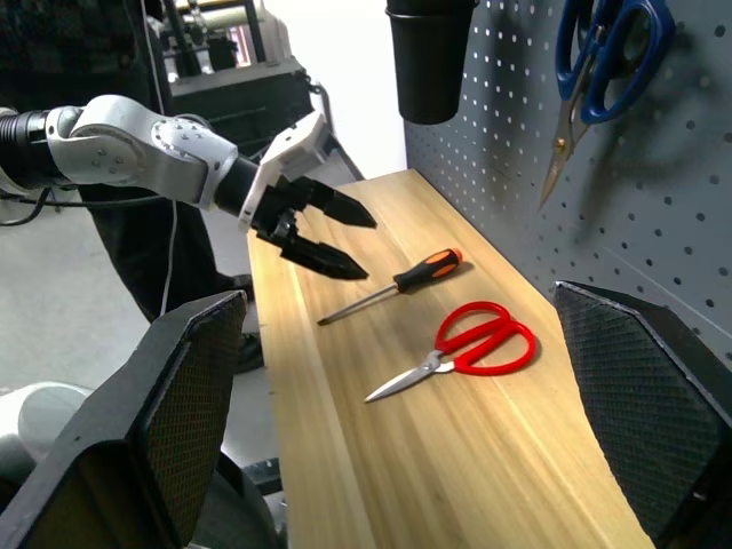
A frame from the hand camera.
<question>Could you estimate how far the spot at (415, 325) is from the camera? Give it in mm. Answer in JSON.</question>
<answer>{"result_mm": 461}</answer>
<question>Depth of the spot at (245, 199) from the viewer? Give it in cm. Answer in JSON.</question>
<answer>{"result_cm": 36.8}</answer>
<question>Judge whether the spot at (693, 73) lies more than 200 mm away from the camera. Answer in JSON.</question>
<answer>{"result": true}</answer>
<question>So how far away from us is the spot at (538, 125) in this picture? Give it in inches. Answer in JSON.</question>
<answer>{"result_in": 15.9}</answer>
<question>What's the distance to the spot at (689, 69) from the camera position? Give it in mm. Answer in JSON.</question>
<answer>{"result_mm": 251}</answer>
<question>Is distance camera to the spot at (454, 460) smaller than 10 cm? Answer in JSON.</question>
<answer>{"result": false}</answer>
